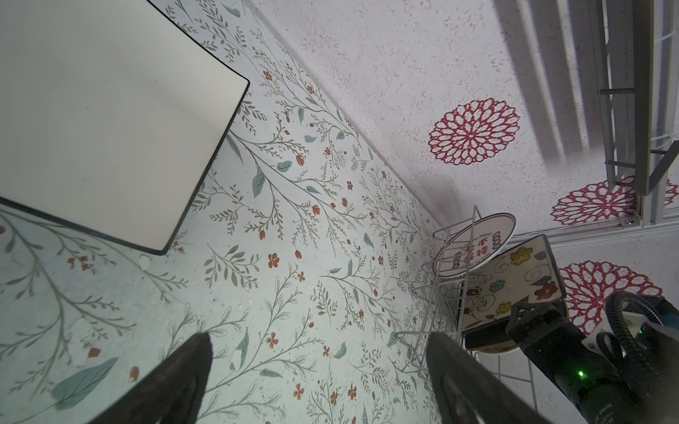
Question: Estimate how far the dish rack at column 447, row 293 lies from pixel column 278, row 294 in the physical scene. Report lengths in cm. Just the number.
Answer: 52.1

Question: How far is the dish rack at column 447, row 293 from me, looking through this camera, in cm? Just the number.
Answer: 61.4

Question: Who is nearer to the camera, pixel column 393, row 98 or pixel column 232, row 306?
Answer: pixel column 232, row 306

Question: Is pixel column 138, row 272 more distant from the camera than 34 cm? Write 1 for yes and 0 for no.
Answer: 0

